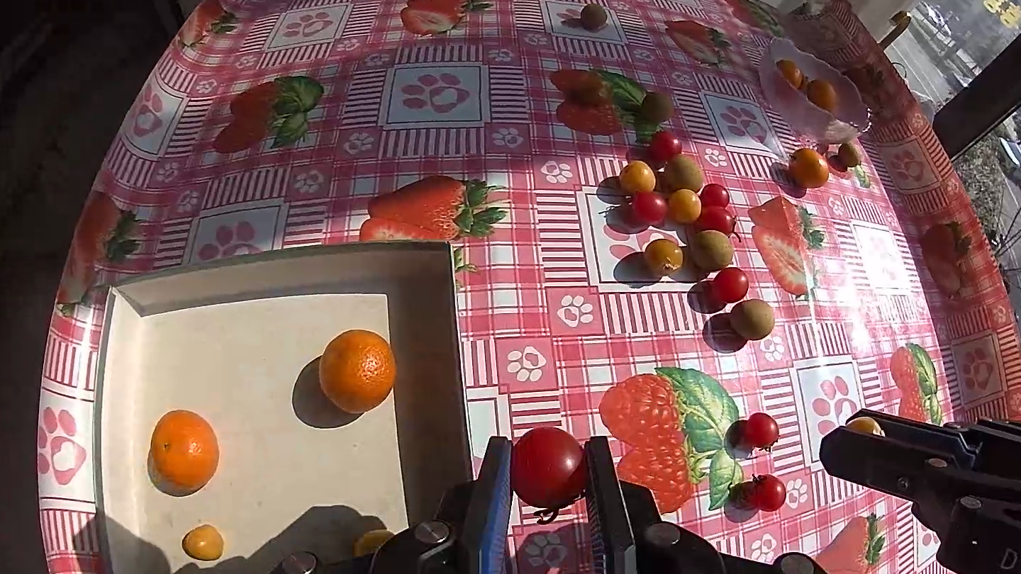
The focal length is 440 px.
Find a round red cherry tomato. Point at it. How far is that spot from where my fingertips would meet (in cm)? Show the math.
Where the fingertips would meet: at (548, 450), depth ≈ 13.1 cm
Round red cherry tomato: at (547, 462), depth ≈ 11.2 cm
Ahead = object depth - fingertip depth = 11.2 - 13.1 = -1.9 cm
Right of the fingertips ≈ 0.0 cm
Down from the fingertips ≈ -0.2 cm
Distance = √(ahead² + right² + down²) = √((-1.9)² + 0.0² + (-0.2)²) = 1.9 cm
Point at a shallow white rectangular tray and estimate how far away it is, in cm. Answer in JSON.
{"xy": [227, 341], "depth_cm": 19.4}
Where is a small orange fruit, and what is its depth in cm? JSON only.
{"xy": [358, 363], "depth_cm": 17.5}
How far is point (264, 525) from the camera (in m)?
0.171
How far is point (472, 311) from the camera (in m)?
0.231
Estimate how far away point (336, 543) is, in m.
0.177
